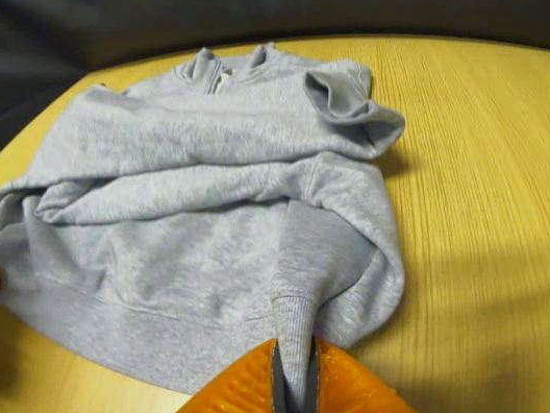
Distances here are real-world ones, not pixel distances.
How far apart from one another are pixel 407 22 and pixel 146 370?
0.594 meters

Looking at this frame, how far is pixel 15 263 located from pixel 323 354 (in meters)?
0.282

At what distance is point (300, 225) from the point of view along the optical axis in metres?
0.203

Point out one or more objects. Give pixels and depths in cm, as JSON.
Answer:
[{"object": "collar", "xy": [233, 66], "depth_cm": 42.9}]

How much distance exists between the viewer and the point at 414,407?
13.4 cm

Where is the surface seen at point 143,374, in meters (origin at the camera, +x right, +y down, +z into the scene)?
(-0.083, 0.117, 0.171)

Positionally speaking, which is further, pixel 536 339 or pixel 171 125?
pixel 171 125

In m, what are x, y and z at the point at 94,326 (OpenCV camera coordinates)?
(-0.128, 0.095, 0.196)

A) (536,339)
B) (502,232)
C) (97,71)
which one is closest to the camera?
(536,339)

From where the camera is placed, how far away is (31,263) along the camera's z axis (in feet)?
0.773

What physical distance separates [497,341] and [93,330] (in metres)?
0.259

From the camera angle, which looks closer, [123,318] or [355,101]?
[123,318]

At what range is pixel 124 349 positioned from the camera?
18.3cm

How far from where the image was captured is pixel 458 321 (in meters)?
0.160

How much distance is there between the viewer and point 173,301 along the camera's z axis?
0.657 ft

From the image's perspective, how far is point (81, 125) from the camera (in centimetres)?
27.7

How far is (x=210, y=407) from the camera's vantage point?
8.8cm

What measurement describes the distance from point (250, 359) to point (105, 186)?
22.2 cm
